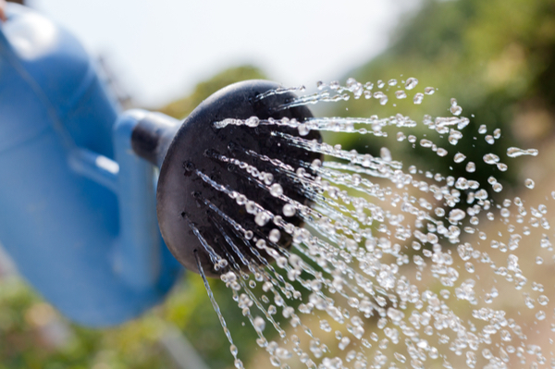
[request] the dark plastic nozzle at pixel x=203, y=160 how wide
Round it. Say it as you would aloud.
[reply] Nine centimetres.
[request] What's the camera's distance to the dark plastic nozzle at pixel x=203, y=160? Round it. Say it as you would aloud.
[reply] Twenty-six centimetres.
